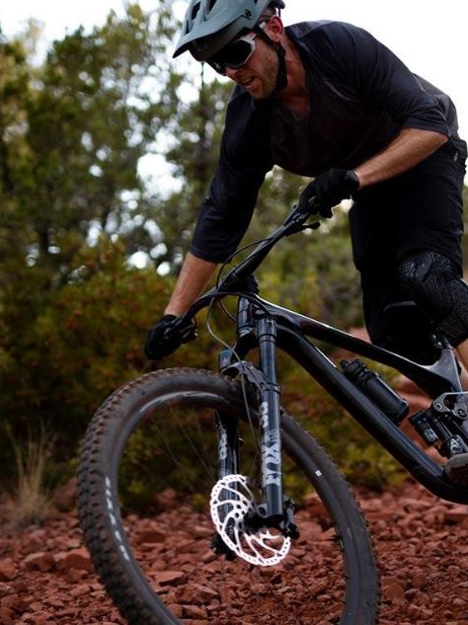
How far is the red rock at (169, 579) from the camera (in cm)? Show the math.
Edge pixels: (153, 579), (186, 576)
True size ≈ 14.7 cm
Apparent size = √((186 − 153)² + (579 − 576)²) = 33 px
Focal length ≈ 880 px
Distance = focal length × true size / apparent size = 880 × 14.7 / 33 = 392.0 cm
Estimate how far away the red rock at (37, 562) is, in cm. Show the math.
Edge pixels: (23, 560), (55, 562)
True size ≈ 16.6 cm
Apparent size = √((55 − 23)² + (562 − 560)²) = 32 px
Distance = focal length × true size / apparent size = 880 × 16.6 / 32 = 456.5 cm
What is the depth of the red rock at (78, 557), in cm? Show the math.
Edge pixels: (59, 564), (92, 564)
True size ≈ 16.0 cm
Apparent size = 92 − 59 = 33 px
Distance = focal length × true size / apparent size = 880 × 16.0 / 33 = 426.7 cm
